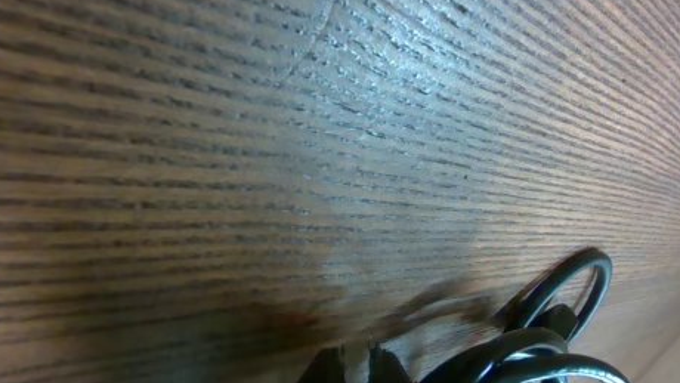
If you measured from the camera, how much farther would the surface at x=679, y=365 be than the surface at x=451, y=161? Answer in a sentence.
Depth-wise, the surface at x=679, y=365 exceeds the surface at x=451, y=161 by 64.4 centimetres.
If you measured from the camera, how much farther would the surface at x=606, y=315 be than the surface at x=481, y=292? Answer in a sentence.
Depth-wise, the surface at x=606, y=315 exceeds the surface at x=481, y=292 by 13.5 centimetres.
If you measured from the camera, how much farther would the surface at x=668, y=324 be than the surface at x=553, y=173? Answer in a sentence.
Depth-wise, the surface at x=668, y=324 exceeds the surface at x=553, y=173 by 41.4 centimetres.
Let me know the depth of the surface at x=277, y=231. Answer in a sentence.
The z-distance from the camera to the surface at x=277, y=231 is 7.5 centimetres.
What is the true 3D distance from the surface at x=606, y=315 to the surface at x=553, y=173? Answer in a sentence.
Going straight from the surface at x=606, y=315 to the surface at x=553, y=173 covers 19.9 centimetres.
